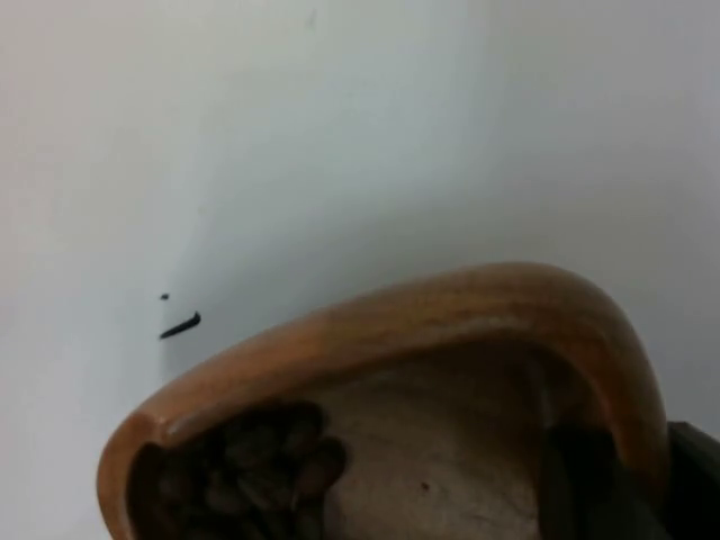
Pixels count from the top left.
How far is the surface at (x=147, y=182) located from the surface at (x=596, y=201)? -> 9.9 cm
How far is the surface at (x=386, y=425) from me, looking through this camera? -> 12.0 cm
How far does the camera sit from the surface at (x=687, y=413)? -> 14.7 cm
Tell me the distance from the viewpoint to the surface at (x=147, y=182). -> 15.7 cm
